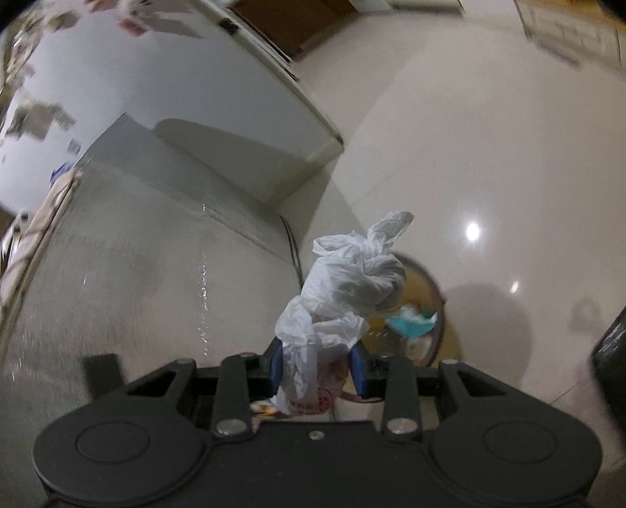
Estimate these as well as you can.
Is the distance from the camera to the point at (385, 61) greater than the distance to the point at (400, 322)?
Yes
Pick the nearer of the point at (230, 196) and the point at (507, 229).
Looking at the point at (230, 196) and the point at (507, 229), the camera sits closer to the point at (507, 229).
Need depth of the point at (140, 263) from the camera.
The point at (140, 263) appears at a camera distance of 447 mm.
